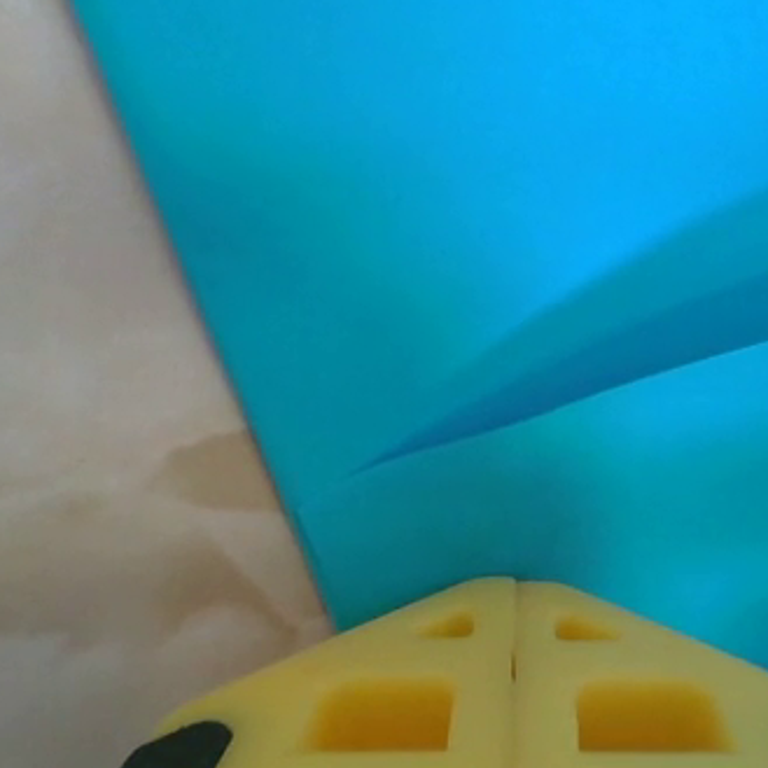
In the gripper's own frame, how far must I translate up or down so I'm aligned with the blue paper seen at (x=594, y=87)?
up 2.0in
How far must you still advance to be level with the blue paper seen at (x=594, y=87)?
0.6in
